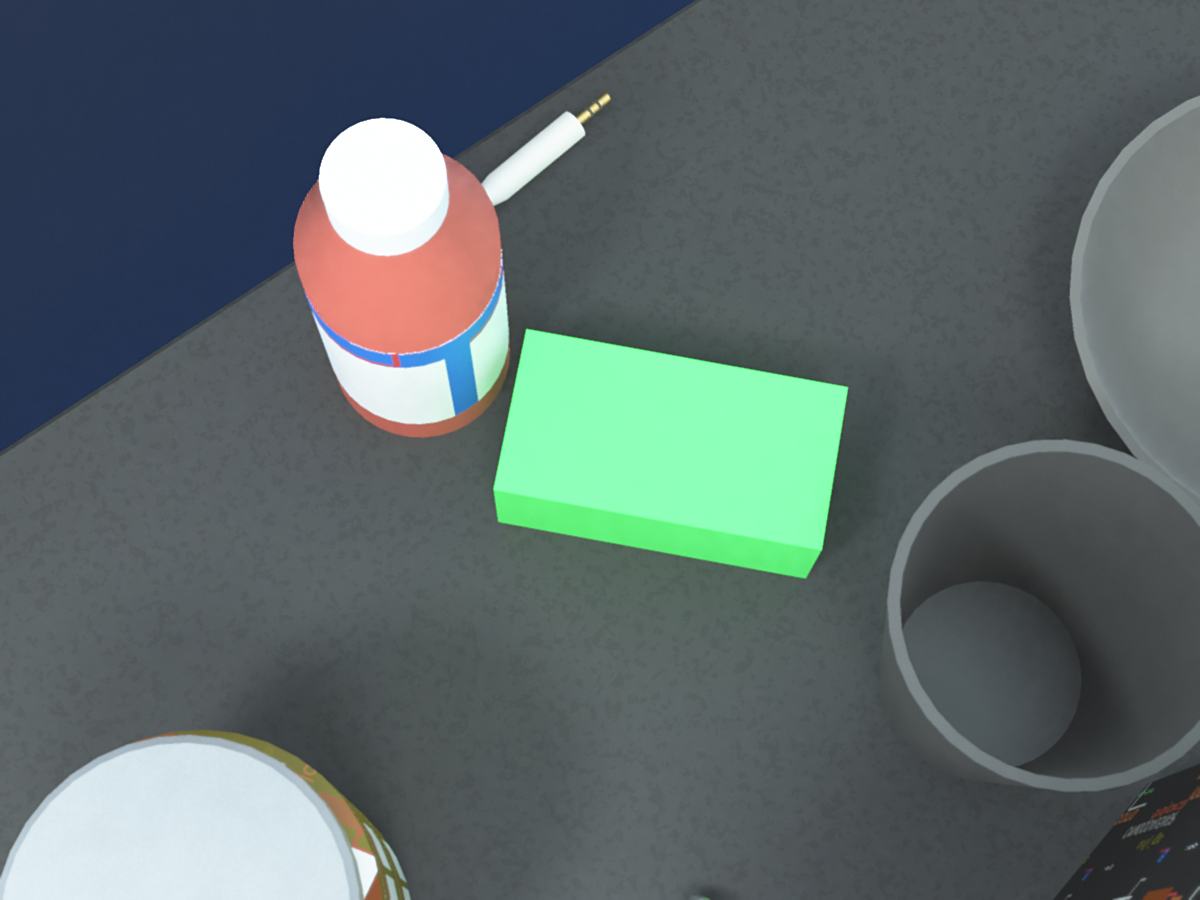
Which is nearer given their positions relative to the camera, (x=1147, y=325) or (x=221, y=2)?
(x=1147, y=325)

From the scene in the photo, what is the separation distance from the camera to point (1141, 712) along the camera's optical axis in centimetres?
53.5

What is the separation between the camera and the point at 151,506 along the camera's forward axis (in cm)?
60.4

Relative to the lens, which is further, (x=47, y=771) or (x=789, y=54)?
(x=789, y=54)

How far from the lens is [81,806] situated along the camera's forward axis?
45.8cm

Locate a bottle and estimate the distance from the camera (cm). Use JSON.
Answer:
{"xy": [405, 279], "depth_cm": 50.5}

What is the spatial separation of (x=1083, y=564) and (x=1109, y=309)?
0.09 m

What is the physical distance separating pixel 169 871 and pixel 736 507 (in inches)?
7.51

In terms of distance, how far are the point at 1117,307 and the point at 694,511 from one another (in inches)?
5.80

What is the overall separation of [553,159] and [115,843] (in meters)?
0.27

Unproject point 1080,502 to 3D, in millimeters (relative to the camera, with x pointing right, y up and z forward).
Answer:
(125, -14, 533)

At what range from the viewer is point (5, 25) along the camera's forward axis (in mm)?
720

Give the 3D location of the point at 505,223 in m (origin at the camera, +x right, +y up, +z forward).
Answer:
(-0.029, 0.070, 0.629)

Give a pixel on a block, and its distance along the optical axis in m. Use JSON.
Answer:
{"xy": [669, 454], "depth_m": 0.570}

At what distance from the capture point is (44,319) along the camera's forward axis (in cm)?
93.7

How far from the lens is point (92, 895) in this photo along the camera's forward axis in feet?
1.49

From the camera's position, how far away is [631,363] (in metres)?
0.58

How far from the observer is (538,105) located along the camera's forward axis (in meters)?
0.64

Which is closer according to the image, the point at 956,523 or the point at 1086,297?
the point at 956,523
